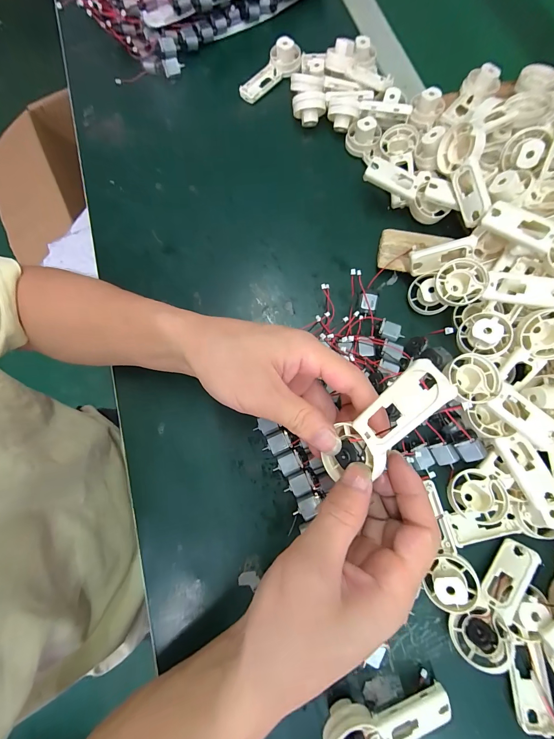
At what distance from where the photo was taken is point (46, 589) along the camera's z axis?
0.236 metres

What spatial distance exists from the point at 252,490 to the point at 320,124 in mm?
427

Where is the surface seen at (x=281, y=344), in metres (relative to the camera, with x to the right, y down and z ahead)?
(0.003, -0.015, 0.191)

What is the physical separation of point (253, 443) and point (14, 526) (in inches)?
7.29

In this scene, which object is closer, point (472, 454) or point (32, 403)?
point (472, 454)

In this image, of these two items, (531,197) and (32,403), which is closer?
(531,197)

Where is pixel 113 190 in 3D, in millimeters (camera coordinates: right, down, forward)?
(-196, -215, 372)

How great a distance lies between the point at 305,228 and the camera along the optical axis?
34.4 cm

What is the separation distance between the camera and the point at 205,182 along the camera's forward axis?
1.215ft

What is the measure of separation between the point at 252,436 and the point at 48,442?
18.6 cm

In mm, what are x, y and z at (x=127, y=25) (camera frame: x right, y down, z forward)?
(-189, -435, 392)

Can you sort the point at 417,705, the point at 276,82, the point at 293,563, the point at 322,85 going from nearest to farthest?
the point at 293,563 < the point at 417,705 < the point at 322,85 < the point at 276,82

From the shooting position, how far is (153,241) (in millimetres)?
353

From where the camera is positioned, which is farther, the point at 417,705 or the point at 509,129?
the point at 509,129

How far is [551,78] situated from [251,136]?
34.6 centimetres

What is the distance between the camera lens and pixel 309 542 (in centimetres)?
15.8

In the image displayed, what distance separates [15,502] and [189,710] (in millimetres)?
179

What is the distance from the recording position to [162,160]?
38.0cm

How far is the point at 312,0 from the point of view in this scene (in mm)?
443

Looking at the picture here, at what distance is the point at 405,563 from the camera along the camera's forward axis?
15.7 cm

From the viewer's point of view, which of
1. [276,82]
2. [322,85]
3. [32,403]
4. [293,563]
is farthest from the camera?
[276,82]

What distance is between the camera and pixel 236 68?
420 mm

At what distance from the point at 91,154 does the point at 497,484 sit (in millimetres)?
564
